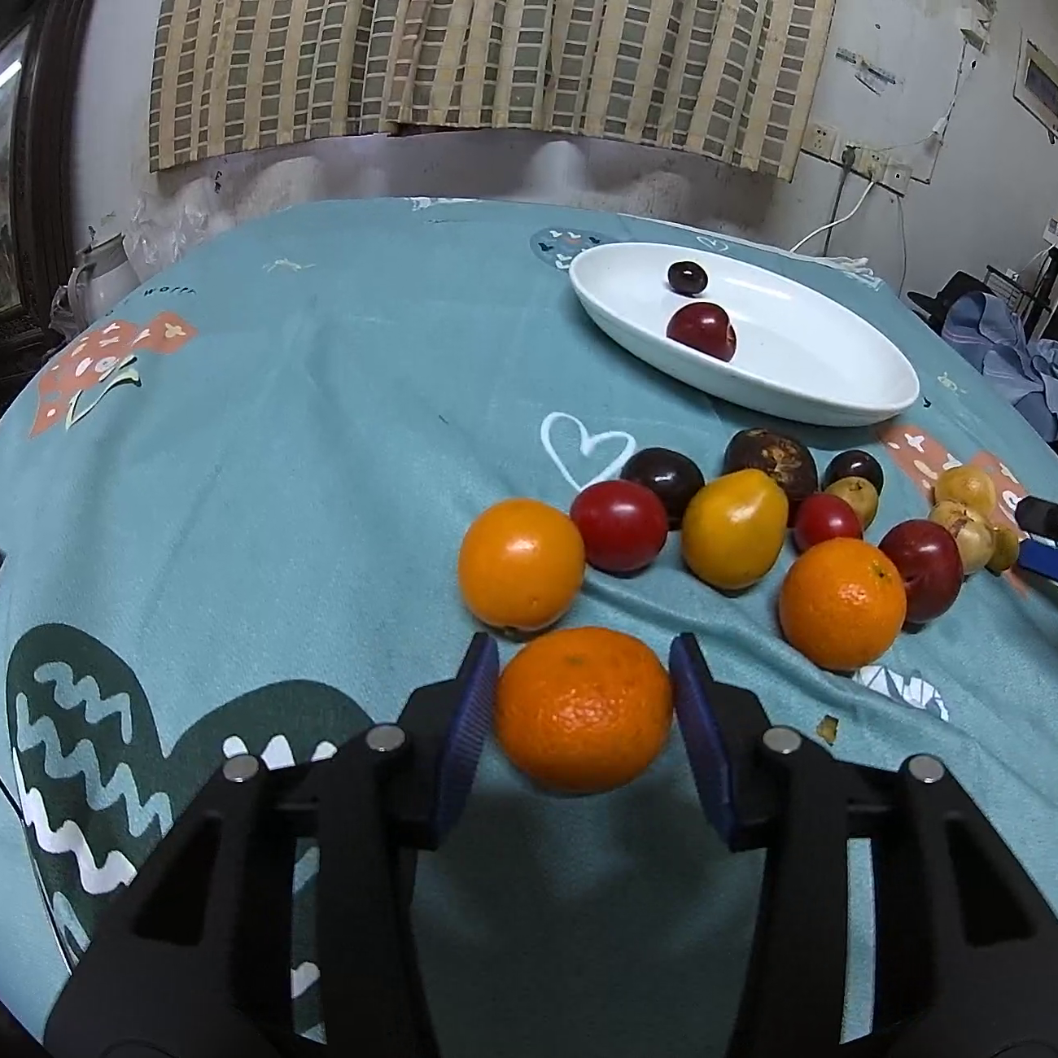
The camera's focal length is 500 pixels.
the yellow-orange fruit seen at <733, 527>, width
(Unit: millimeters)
about 35 millimeters
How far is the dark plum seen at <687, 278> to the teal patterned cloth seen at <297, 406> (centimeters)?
about 29.9 centimeters
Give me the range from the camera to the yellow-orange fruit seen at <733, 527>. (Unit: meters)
about 0.157 meters
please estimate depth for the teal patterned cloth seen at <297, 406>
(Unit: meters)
about 0.200 meters
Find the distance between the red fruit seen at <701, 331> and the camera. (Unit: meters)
about 0.249 meters
